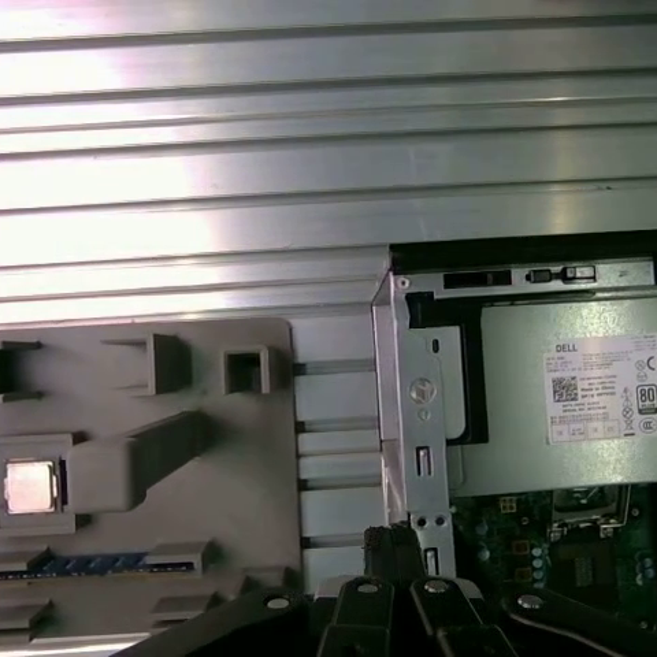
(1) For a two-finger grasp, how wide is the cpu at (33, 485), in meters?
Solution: That'd be about 0.034 meters.
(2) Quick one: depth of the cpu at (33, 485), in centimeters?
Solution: Roughly 35.1 centimeters from the viewpoint.
